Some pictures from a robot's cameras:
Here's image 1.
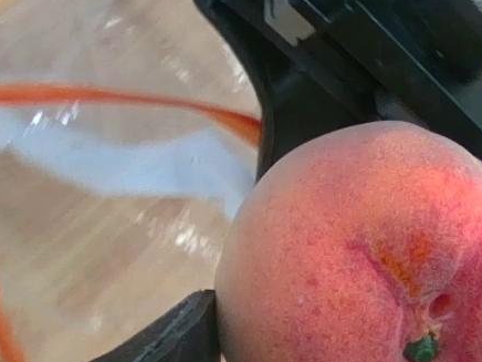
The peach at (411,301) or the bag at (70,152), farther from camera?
bag
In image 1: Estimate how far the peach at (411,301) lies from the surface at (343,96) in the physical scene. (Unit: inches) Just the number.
3.1
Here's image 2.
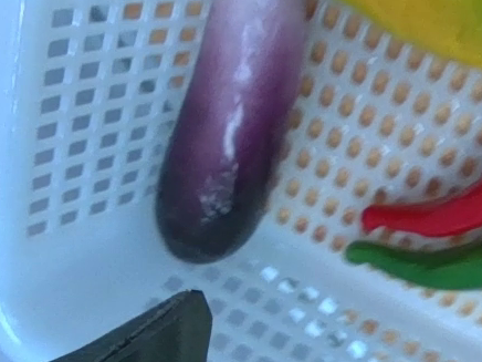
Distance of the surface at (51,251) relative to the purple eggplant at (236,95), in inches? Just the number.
3.7
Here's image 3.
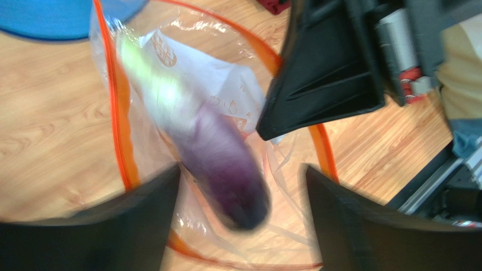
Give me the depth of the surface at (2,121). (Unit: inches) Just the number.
11.3
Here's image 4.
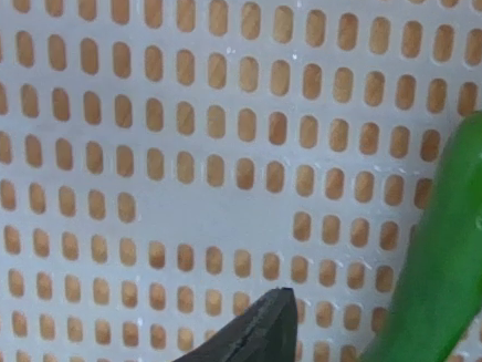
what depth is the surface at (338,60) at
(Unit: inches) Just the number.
8.6
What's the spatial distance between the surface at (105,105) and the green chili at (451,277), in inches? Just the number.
4.7
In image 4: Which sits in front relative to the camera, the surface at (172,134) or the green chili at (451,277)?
green chili at (451,277)
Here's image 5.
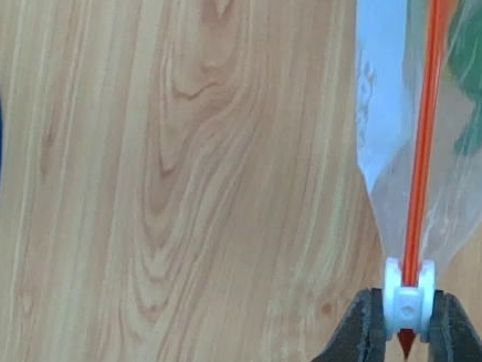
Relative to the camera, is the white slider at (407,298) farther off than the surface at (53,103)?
no
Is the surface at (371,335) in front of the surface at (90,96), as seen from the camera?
yes
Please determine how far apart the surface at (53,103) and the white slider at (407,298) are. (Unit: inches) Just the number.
12.6
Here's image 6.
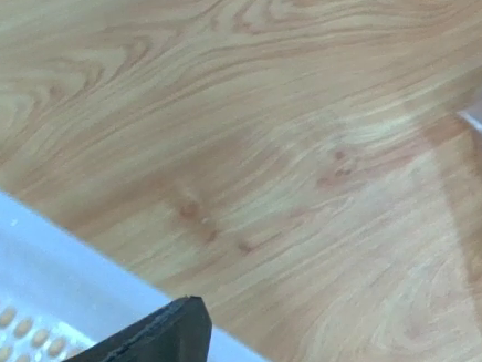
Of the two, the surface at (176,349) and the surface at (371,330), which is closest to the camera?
surface at (176,349)
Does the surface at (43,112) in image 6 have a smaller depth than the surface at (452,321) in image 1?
no
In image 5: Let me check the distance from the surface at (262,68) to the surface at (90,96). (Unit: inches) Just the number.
3.7
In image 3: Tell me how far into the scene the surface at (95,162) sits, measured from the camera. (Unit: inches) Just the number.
12.3
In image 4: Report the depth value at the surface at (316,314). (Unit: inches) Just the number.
9.8
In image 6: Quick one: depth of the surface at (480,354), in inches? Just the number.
17.0
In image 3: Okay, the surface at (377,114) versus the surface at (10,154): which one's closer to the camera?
surface at (10,154)
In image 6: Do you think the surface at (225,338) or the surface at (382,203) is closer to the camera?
surface at (225,338)
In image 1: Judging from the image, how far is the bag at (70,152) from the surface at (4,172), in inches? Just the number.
1.3
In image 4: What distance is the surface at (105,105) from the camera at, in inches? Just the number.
9.4
